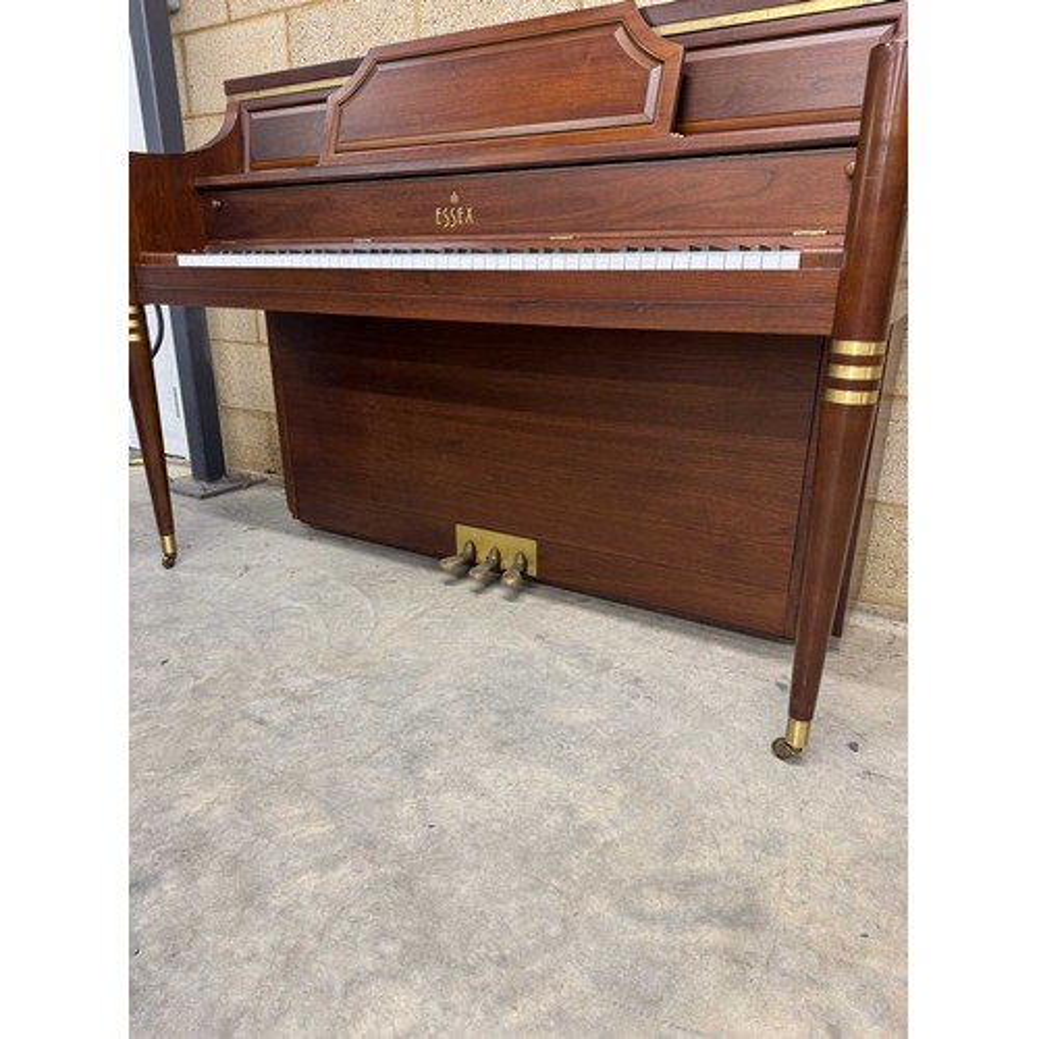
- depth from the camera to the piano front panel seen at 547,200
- Approximately 172 centimeters.
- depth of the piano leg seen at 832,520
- Approximately 138 centimeters.
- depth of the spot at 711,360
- Approximately 172 centimeters.
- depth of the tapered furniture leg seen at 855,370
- Approximately 131 centimeters.
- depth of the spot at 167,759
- Approximately 152 centimeters.
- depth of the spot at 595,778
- Approximately 146 centimeters.
